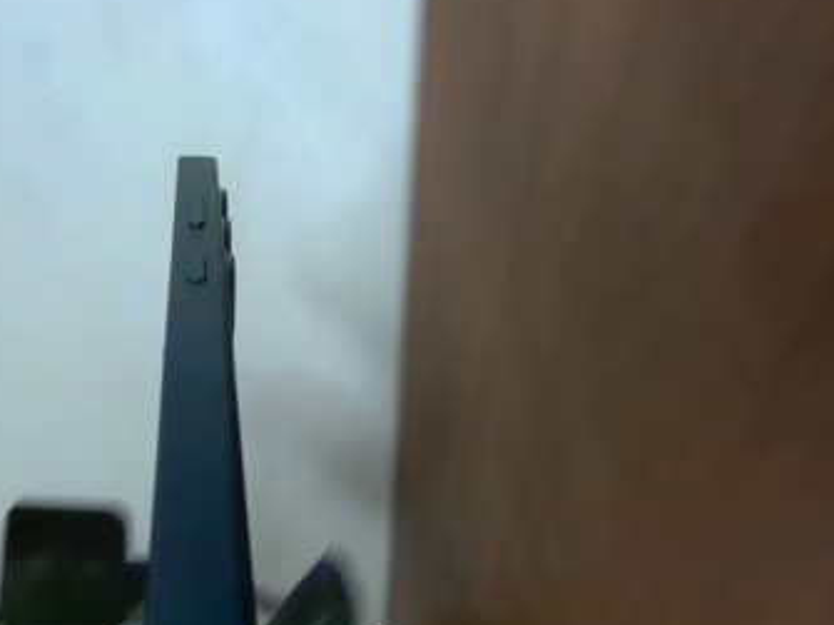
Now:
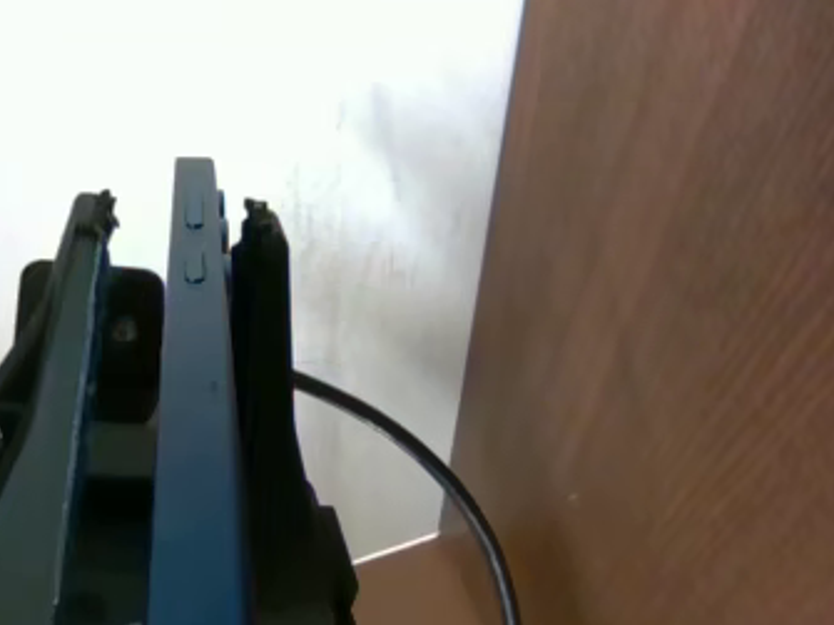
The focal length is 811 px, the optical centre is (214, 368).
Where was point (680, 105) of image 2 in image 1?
[540, 270]
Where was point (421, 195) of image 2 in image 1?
[334, 326]
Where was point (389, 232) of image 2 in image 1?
[307, 357]
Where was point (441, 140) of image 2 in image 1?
[348, 279]
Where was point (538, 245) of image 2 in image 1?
[441, 373]
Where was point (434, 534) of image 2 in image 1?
out of view
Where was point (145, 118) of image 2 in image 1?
[67, 273]
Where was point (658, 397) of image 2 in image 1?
[550, 520]
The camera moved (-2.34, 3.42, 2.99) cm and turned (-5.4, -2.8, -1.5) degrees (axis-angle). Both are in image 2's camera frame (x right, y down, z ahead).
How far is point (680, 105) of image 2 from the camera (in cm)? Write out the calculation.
Same point in image 1: (540, 270)
Lens distortion: small
Corrected for the turn = (540, 270) rotated by (5.4, 2.8, 1.5) degrees = (596, 198)
Disparity in y = 198 - 105 = 93 px
Pixels from centre = 198 - 368 = -170 px
Depth = (focal length · move down - pixels from centre · move ahead) / disparity = (811 · 3.42 - (-170) · 2.99) / 93 = (2773.62 - (-508.3)) / 93 = 3281.92 / 93 = 35.3 cm
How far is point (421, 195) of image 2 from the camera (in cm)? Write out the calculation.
Same point in image 1: (334, 326)
Lens distortion: small
Corrected for the turn = (334, 326) rotated by (5.4, 2.8, 1.5) degrees = (378, 252)
Disparity in y = 252 - 195 = 57 px
Pixels from centre = 252 - 368 = -116 px
Depth = (focal length · move down - pixels from centre · move ahead) / disparity = (811 · 3.42 - (-116) · 2.99) / 57 = (2773.62 - (-346.84)) / 57 = 3120.46 / 57 = 54.7 cm
